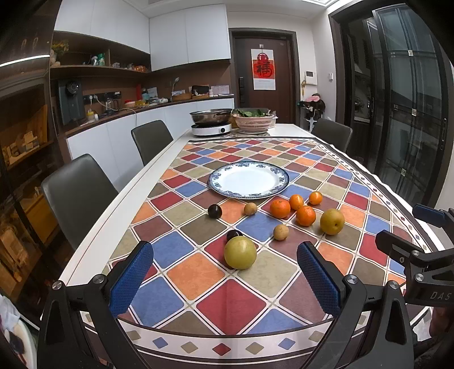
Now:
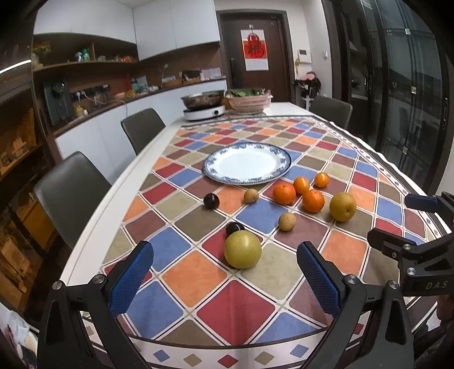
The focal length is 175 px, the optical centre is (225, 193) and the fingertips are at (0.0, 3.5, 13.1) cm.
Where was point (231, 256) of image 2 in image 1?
[230, 257]
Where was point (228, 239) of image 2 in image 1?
[228, 242]
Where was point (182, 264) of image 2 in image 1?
[185, 263]
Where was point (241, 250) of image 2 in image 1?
[239, 252]
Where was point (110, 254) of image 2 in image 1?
[117, 251]
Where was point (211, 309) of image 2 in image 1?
[209, 303]
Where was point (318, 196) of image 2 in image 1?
[310, 212]
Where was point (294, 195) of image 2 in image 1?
[289, 211]
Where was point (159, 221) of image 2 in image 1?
[166, 225]
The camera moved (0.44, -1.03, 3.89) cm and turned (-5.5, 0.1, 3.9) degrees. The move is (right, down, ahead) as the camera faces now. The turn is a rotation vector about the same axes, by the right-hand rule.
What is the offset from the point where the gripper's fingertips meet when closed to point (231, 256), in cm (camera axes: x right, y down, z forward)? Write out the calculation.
Same point in image 1: (230, 257)
Lens distortion: small
With the camera's turn undone = (230, 257) rotated by (5.5, -0.1, -3.9) degrees = (233, 238)
Parallax in y = 238 - 256 = -18 px
Pixels from centre = 238 - 193 = 45 px
Depth = (focal length * move down - pixels from centre * move ahead) / parallax = (175 * (-1.03) - 45 * 3.89) / (-18) = (-180.25 - 175.05) / (-18) = -355.3 / (-18) = 19.7 cm
Right of the camera: about 0.8 cm
Down from the camera: about 7.5 cm
From the fingertips = (right, down, depth) - fingertips = (0.8, 7.5, 19.7) - (0.0, 3.5, 13.1) = (0.8, 4.0, 6.6) cm
If I closed now, would that point be between the fingertips? no
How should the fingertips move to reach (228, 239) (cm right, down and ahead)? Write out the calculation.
Same point in image 1: (228, 242)
Lens distortion: small
With the camera's turn undone = (228, 242) rotated by (5.5, -0.1, -3.9) degrees = (230, 224)
Parallax in y = 224 - 239 = -15 px
Pixels from centre = 224 - 193 = 31 px
Depth = (focal length * move down - pixels from centre * move ahead) / parallax = (175 * (-1.03) - 31 * 3.89) / (-15) = (-180.25 - 120.59) / (-15) = -300.84 / (-15) = 20.1 cm
Right of the camera: about 0.4 cm
Down from the camera: about 5.5 cm
From the fingertips = (right, down, depth) - fingertips = (0.4, 5.5, 20.1) - (0.0, 3.5, 13.1) = (0.4, 2.0, 7.0) cm
If I closed now, would that point be between the fingertips? no
